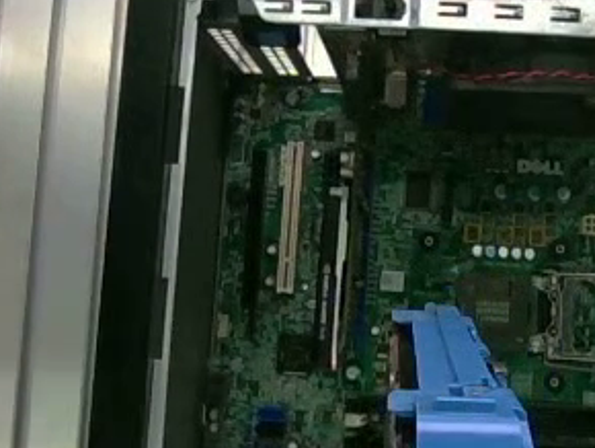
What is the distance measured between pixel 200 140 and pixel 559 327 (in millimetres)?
225

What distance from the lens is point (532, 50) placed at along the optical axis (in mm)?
319

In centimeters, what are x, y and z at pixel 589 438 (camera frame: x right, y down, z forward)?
(16.2, 11.9, 43.7)

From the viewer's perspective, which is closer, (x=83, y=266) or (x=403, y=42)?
(x=403, y=42)

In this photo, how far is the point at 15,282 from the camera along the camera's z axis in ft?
1.700

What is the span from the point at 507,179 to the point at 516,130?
6.5cm

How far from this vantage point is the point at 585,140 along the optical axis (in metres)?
0.452

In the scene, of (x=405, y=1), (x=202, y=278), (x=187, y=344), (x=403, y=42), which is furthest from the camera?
(x=202, y=278)

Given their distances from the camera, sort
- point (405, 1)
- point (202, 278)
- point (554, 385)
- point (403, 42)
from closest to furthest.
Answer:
point (405, 1)
point (403, 42)
point (202, 278)
point (554, 385)

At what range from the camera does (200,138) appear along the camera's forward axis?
14.39 inches

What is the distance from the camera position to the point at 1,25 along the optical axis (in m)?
0.533

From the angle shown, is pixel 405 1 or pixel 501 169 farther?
pixel 501 169

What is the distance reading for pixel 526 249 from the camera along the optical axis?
0.447 metres

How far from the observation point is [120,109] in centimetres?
32.8

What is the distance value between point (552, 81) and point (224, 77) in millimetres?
194

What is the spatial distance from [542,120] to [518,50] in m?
0.061

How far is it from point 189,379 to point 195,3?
0.173 m

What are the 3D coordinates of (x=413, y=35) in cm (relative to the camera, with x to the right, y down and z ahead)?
(4.7, -7.6, 32.6)

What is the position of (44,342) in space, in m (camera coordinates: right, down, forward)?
(-0.150, 0.070, 0.512)

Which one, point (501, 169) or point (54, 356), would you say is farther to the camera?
point (54, 356)

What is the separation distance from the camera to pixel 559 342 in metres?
0.444

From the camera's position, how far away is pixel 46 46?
526 mm

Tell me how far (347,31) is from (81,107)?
244mm
